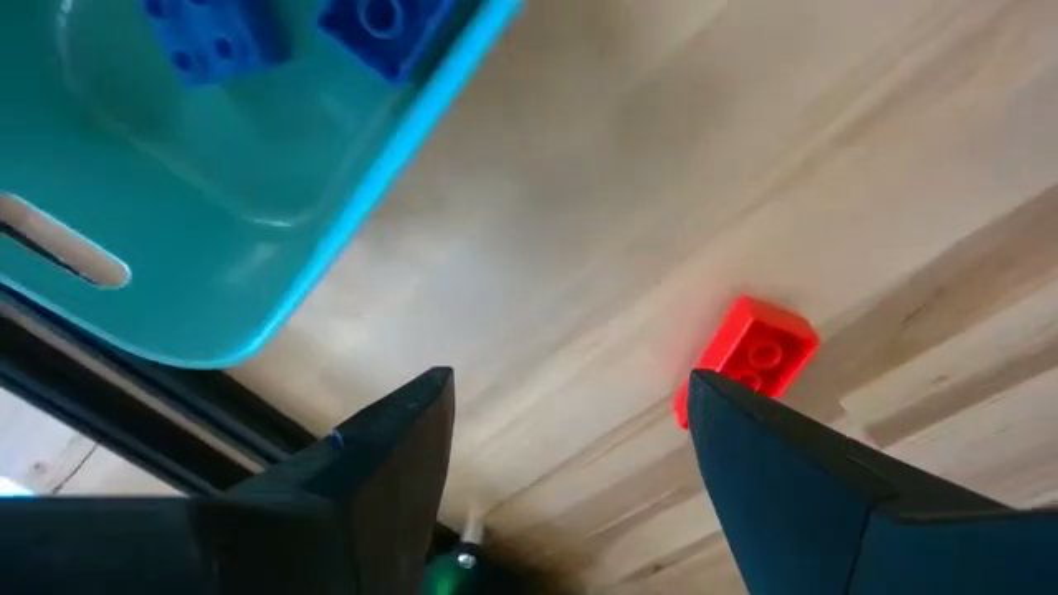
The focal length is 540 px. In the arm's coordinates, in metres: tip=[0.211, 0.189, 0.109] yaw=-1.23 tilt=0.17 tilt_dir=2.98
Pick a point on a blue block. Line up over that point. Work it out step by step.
Blue block: at (219, 35)
Where the gripper would land: (583, 203)
Error right in the image ≈ -0.121 m
Error up in the image ≈ 0.064 m
Image right, in the arm's axes = (cos(yaw), sin(yaw)) = (cos(-1.23), sin(-1.23)) = (0.334, -0.942)
Image up, in the arm's axes = (-sin(yaw), cos(yaw)) = (0.942, 0.334)
Move = error right × image right + error up × image up = -0.121 × (0.334, -0.942) + 0.064 × (0.942, 0.334) = (0.020, 0.135) m
Goal = tip + move = (0.211, 0.189) + (0.020, 0.135) = (0.231, 0.324) m
Length of the move = √(0.020² + 0.135²) = 0.136 m
Lined up already (within 0.02 m)? 0.136 ≥ 0.02, so no
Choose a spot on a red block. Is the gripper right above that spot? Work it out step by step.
Red block: at (766, 341)
Where the gripper would land: (583, 203)
Error right in the image ≈ 0.078 m
Error up in the image ≈ -0.052 m
Image right, in the arm's axes = (cos(yaw), sin(yaw)) = (cos(-1.23), sin(-1.23)) = (0.334, -0.942)
Image up, in the arm's axes = (-sin(yaw), cos(yaw)) = (0.942, 0.334)
Move = error right × image right + error up × image up = 0.078 × (0.334, -0.942) + (-0.052) × (0.942, 0.334) = (-0.023, -0.091) m
Goal = tip + move = (0.211, 0.189) + (-0.023, -0.091) = (0.188, 0.098) m
Length of the move = √((-0.023)² + (-0.091)²) = 0.094 m
Lined up (within 0.02 m)? 0.094 ≥ 0.02, so no
